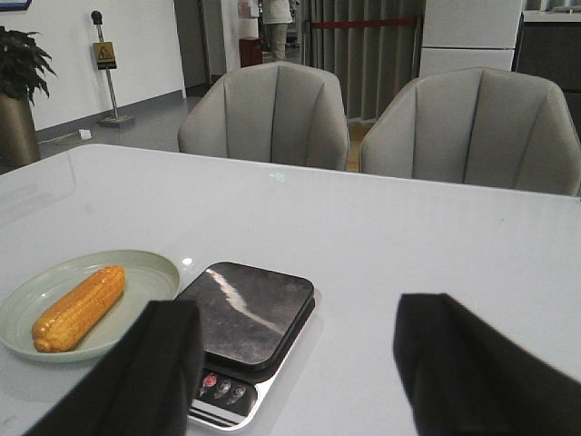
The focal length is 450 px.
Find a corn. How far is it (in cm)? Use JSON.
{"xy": [65, 322], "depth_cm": 45.3}
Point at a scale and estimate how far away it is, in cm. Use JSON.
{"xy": [255, 309], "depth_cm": 46.2}
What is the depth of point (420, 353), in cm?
9.4
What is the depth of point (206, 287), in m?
0.500
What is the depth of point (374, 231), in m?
0.691
